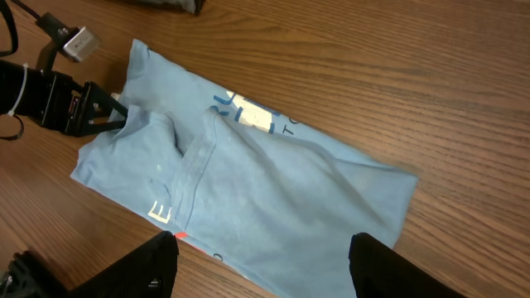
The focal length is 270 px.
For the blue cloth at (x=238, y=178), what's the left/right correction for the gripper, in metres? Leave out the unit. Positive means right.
-0.03

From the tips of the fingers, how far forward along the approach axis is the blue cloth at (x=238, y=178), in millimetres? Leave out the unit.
207

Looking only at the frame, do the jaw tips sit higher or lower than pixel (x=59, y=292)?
higher

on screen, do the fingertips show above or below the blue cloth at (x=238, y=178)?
below

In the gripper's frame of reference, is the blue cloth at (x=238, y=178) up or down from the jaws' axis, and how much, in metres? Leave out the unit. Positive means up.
-0.10

